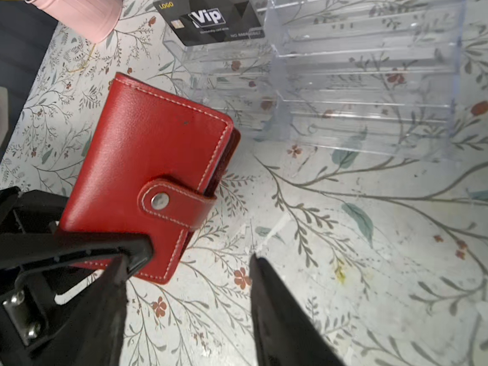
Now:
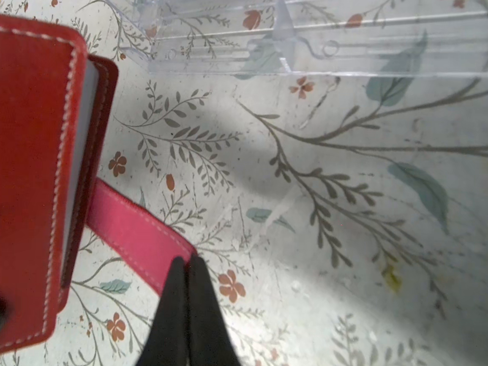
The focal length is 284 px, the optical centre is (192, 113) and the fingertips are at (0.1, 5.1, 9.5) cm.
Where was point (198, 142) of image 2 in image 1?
[226, 180]
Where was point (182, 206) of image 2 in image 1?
[212, 223]
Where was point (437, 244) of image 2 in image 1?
[366, 254]
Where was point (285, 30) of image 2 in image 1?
[285, 114]
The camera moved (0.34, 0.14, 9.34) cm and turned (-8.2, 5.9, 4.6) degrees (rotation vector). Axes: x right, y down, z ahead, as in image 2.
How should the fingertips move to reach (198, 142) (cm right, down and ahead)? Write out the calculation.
In image 1: (226, 180)
Lens distortion: small
With the camera's turn undone = (226, 180) rotated by (8.2, -5.9, -4.6) degrees = (200, 136)
Disparity in y = 136 - 142 = -6 px, too small to triangulate
Depth by eye: about 17.1 cm
Right of the camera = (x - centre x) * depth / focal length = (198 - 192) * 17.1 / 284 = 0.4 cm
Down from the camera = (y - centre y) * depth / focal length = (142 - 113) * 17.1 / 284 = 1.7 cm
From the fingertips = (right, down, depth) - fingertips = (0.4, 1.7, 17.1) - (0.1, 5.1, 9.5) = (0.3, -3.4, 7.6) cm
Is that point where the fingertips would close? no
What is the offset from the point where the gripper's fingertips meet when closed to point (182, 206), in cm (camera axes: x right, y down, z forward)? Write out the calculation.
In image 1: (212, 223)
Lens distortion: small, but non-square pixels can throw off triangulation
Depth by eye: about 17.0 cm
Right of the camera: about -0.6 cm
Down from the camera: about 5.2 cm
From the fingertips = (right, down, depth) - fingertips = (-0.6, 5.2, 17.0) - (0.1, 5.1, 9.5) = (-0.7, 0.1, 7.5) cm
Is that point where the fingertips would close? no
